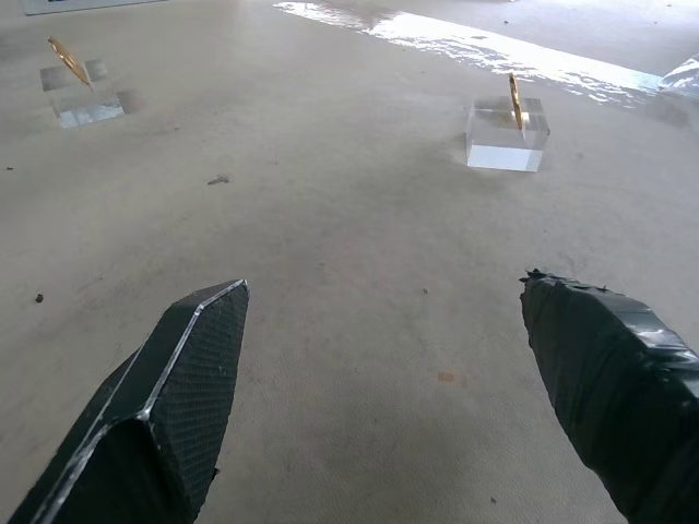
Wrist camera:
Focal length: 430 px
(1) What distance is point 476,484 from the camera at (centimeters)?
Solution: 9.9
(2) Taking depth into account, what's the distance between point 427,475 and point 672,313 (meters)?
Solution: 0.095
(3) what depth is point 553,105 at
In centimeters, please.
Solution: 22.6
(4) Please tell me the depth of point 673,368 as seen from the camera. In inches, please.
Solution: 2.4
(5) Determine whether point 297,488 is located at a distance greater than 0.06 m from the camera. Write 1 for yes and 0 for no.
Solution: 1
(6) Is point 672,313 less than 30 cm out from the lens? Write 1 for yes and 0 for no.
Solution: 1
